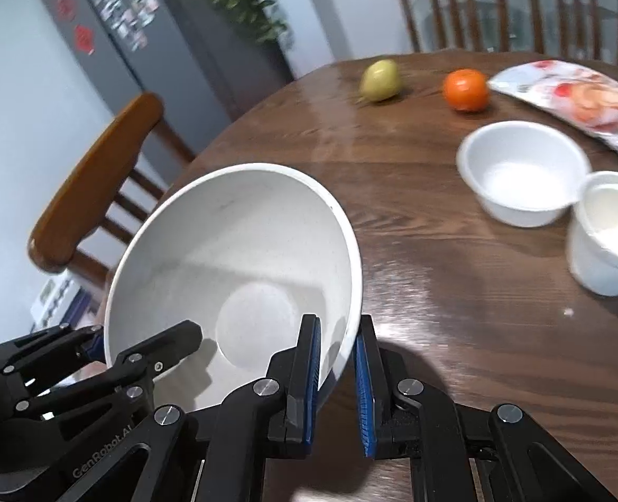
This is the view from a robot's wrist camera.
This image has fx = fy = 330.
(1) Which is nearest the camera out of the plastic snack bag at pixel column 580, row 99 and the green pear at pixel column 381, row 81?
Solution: The plastic snack bag
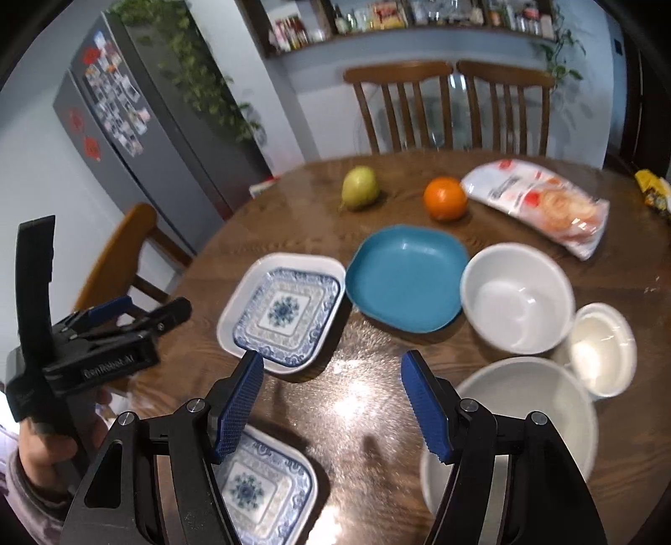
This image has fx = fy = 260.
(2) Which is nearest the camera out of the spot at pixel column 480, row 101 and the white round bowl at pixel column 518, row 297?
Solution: The white round bowl at pixel column 518, row 297
